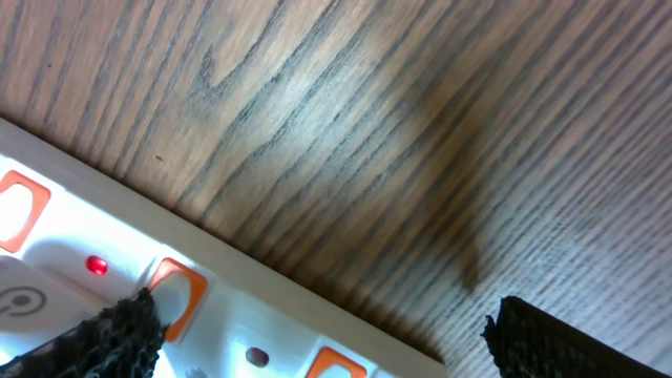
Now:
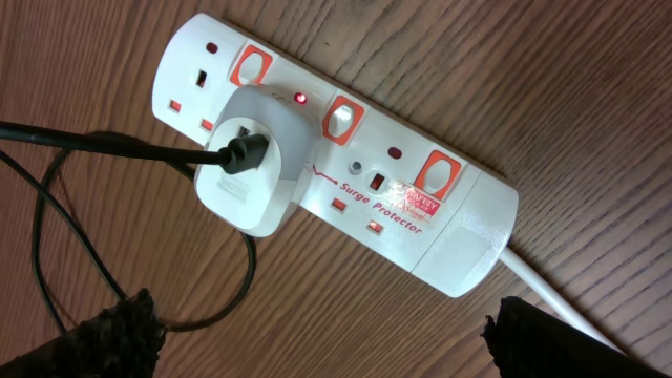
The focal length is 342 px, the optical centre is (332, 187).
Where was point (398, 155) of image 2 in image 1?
[263, 362]
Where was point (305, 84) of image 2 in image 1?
[105, 241]
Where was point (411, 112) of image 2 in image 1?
[295, 265]
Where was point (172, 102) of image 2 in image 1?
out of view
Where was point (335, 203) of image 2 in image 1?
out of view
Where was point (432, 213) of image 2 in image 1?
out of view
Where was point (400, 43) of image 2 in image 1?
[270, 163]
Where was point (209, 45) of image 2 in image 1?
out of view
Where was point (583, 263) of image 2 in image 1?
out of view
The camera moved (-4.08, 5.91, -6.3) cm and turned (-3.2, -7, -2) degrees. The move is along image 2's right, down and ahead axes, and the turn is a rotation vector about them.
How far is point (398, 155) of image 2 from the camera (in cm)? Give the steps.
Same point in image 1: (263, 362)
Lens distortion: small
Corrected for the turn = (263, 362) rotated by (3.2, 7, 2) degrees = (301, 334)
Parallax in y = 334 − 155 = 179 px
Pixels from centre = 334 − 187 = 147 px
Depth = (focal length × move down − pixels from centre × move ahead) / parallax = (342 × 5.91 − 147 × (-6.3)) / 179 = (2021.22 − (-926.1)) / 179 = 2947.32 / 179 = 16.5 cm
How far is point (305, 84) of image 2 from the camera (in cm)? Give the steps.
Same point in image 1: (105, 241)
Lens distortion: small
Corrected for the turn = (105, 241) rotated by (3.2, 7, 2) degrees = (161, 212)
Parallax in x = 161 − 305 = -144 px
Pixels from centre = 161 − 332 = -171 px
Depth = (focal length × move right − pixels from centre × move ahead) / parallax = (342 × (-4.08) − (-171) × (-6.3)) / (-144) = (-1395.36 − 1077.3) / (-144) = -2472.66 / (-144) = 17.2 cm
